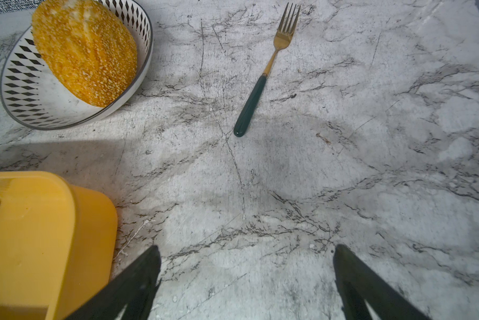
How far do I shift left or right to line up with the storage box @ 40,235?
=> Best guess: 23.9 cm to the left.
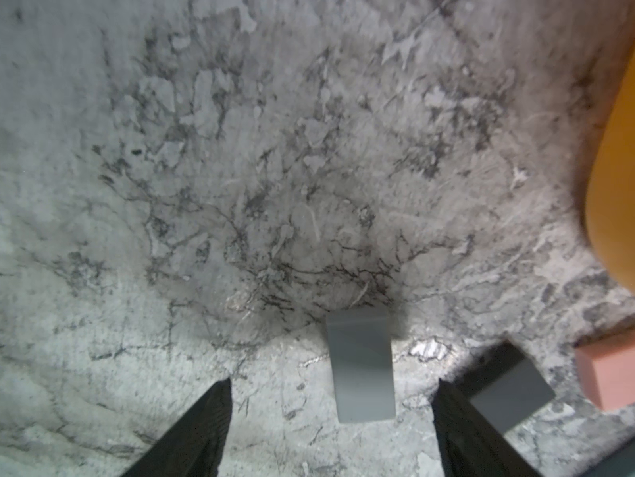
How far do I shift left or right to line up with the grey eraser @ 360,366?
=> Best guess: 1.3 cm to the right.
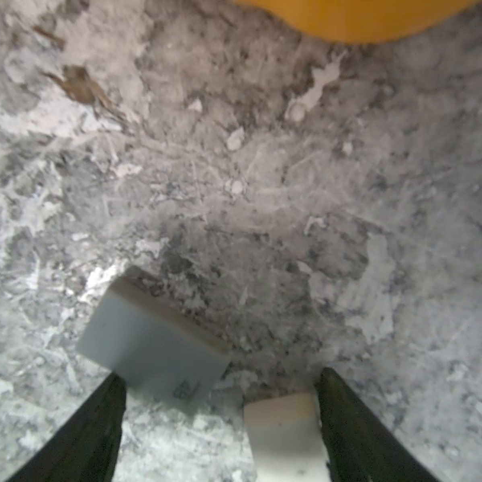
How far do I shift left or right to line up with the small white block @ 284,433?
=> Best guess: 2.0 cm to the right.
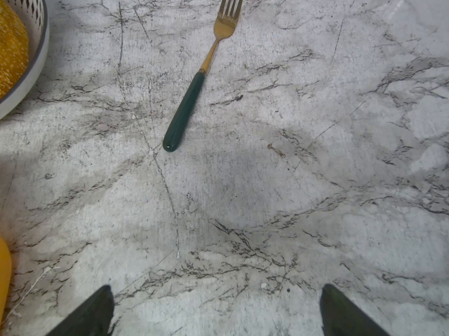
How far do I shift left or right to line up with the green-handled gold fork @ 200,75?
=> Best guess: 2.0 cm to the left.
